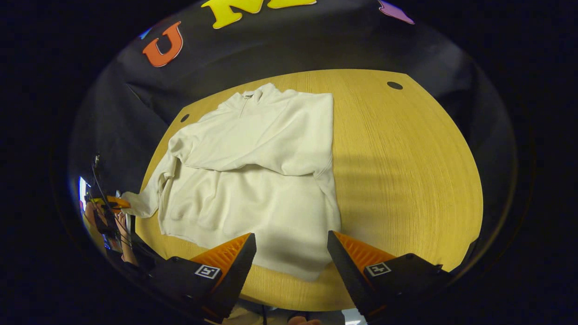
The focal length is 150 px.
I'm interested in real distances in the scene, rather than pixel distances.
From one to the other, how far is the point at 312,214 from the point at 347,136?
18.3 cm

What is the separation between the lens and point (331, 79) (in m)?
0.420

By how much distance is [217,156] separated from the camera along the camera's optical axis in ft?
1.043

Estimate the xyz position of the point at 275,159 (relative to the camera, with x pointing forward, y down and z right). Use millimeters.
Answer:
(246, -6, -22)

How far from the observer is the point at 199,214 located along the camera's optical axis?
241 millimetres

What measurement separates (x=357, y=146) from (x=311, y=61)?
0.448 m

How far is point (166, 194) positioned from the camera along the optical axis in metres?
0.312

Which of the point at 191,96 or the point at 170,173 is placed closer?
the point at 170,173

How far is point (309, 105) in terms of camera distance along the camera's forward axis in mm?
331

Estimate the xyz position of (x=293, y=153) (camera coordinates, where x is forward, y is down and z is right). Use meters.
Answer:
(0.265, -0.018, 0.008)

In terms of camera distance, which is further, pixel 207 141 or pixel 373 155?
pixel 207 141

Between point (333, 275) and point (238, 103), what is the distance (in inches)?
22.03

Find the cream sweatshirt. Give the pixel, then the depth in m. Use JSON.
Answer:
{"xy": [253, 178], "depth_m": 0.268}

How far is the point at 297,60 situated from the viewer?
445 millimetres

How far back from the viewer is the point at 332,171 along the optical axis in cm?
23.5

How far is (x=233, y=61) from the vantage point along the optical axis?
0.433 meters

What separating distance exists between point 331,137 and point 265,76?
47.5 cm

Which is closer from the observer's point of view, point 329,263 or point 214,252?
point 214,252
